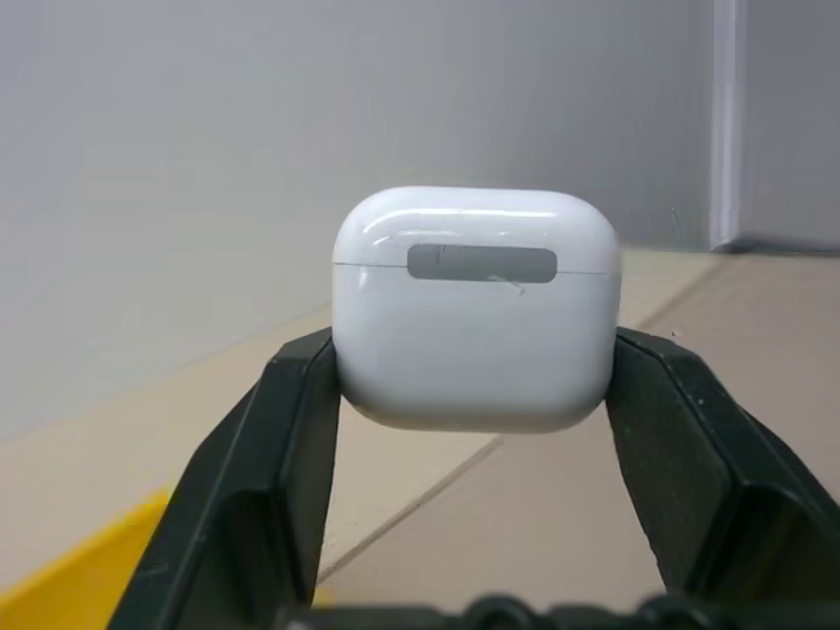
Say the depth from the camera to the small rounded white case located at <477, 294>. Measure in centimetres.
That's 8.4 centimetres.
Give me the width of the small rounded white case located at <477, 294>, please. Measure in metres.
0.047 metres or so.
